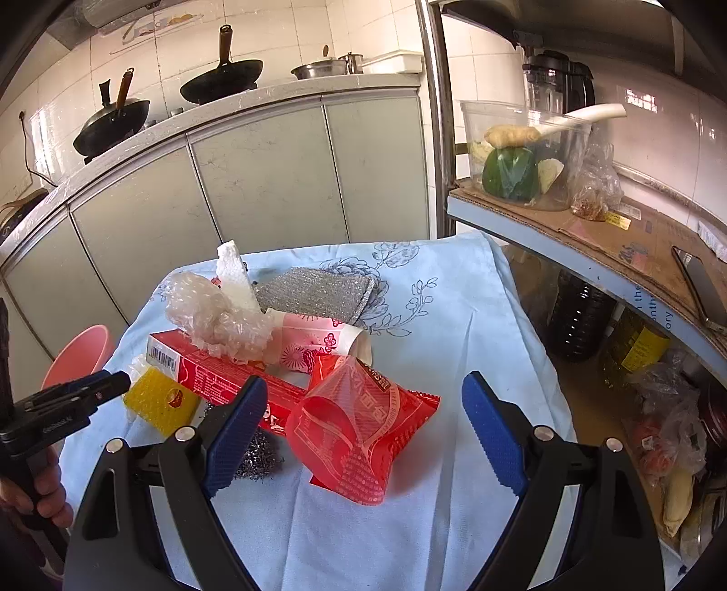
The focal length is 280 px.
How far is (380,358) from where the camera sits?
0.239 metres

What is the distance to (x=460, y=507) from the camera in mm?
129

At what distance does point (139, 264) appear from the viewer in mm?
588

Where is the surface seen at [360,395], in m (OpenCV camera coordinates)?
(-0.002, 0.052, 0.147)

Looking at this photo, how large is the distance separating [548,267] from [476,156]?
0.311 meters

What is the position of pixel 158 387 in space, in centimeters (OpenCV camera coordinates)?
(-17.2, 7.3, 17.9)

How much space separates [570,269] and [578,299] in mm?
300

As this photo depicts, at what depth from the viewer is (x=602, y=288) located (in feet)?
0.882

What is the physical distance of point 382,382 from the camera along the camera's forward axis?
0.168 m

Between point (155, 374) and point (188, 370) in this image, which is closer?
point (188, 370)

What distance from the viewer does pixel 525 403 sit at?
169 mm

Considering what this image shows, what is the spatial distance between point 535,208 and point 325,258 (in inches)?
12.31

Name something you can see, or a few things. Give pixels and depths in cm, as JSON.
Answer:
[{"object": "red wrapper", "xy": [363, 431], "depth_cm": 13.9}]

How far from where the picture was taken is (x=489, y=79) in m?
0.553

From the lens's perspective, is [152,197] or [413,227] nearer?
[152,197]

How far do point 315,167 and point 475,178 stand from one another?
0.509m

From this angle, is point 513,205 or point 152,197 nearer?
point 513,205

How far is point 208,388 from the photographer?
6.21 inches
